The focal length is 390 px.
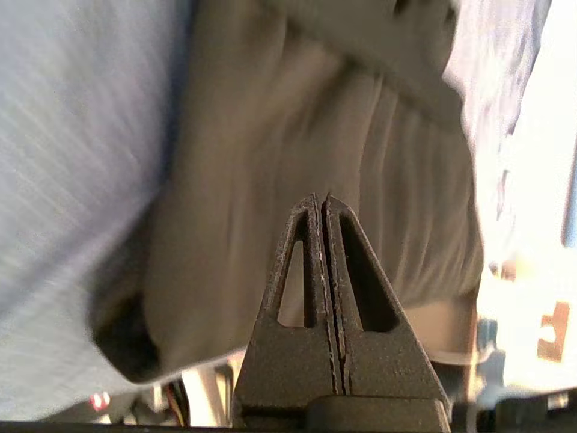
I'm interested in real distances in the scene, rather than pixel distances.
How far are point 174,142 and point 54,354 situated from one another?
122mm

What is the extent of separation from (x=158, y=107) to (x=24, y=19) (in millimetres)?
67

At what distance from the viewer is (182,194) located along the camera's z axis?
18.3cm

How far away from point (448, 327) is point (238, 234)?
1106 mm

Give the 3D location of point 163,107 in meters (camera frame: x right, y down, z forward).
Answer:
(-0.068, -0.058, 0.212)

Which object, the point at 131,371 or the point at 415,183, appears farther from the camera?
the point at 415,183

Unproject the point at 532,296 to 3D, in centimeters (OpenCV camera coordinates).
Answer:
(74.6, 24.5, 120.4)

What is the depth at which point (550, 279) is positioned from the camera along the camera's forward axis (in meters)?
1.19

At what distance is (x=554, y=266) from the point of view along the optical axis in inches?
46.87

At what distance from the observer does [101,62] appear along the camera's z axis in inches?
7.33

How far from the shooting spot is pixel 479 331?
1156 millimetres

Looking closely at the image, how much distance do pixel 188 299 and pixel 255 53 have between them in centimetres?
12.8

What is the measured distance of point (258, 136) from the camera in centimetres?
21.8

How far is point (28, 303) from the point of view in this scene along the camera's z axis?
6.70 inches

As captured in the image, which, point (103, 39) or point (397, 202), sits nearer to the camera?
point (103, 39)

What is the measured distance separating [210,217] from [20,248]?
0.08 m

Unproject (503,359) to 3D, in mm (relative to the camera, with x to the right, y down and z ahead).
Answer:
(647, 431, 1181)

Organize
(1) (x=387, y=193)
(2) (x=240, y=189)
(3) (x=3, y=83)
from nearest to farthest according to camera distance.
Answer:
1. (3) (x=3, y=83)
2. (2) (x=240, y=189)
3. (1) (x=387, y=193)

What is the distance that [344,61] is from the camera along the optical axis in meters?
0.26

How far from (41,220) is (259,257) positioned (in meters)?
0.11

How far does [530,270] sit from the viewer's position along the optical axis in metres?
1.21

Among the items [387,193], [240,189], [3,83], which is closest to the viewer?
[3,83]

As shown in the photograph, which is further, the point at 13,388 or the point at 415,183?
the point at 415,183
